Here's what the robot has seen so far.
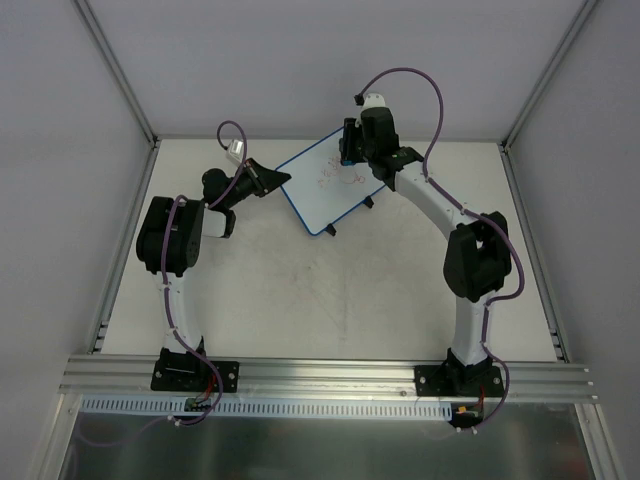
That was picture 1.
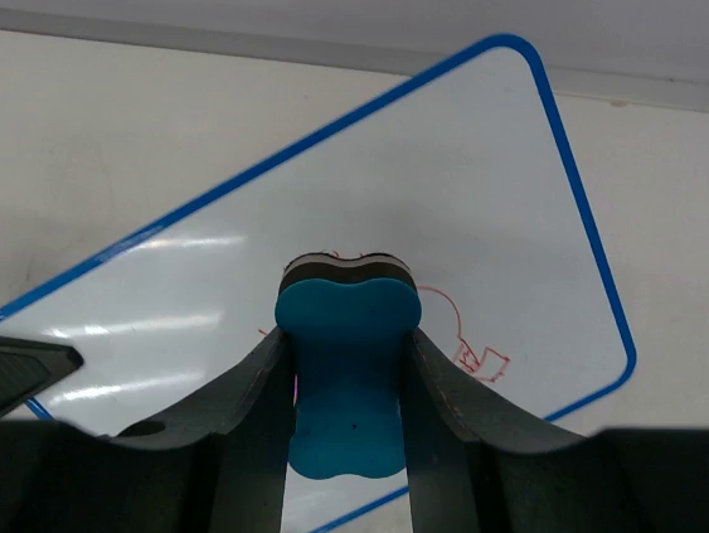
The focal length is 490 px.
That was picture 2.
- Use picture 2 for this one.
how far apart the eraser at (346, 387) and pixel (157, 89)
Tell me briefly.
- 39.7cm
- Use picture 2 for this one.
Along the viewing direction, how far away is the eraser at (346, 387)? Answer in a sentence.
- The eraser at (346, 387) sits about 14.0cm away.
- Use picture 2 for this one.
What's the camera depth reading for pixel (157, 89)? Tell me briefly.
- About 44.0cm.
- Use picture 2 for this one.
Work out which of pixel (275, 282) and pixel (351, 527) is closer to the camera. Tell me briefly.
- Closer: pixel (275, 282)
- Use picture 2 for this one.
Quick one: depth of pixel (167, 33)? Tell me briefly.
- Maybe 46.1cm.
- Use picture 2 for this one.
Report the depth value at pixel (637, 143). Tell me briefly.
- Roughly 34.5cm.
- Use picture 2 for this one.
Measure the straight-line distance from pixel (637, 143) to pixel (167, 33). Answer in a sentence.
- They're about 41.2cm apart.
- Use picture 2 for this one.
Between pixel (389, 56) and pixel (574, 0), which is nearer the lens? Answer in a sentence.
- Pixel (574, 0) is nearer the lens.
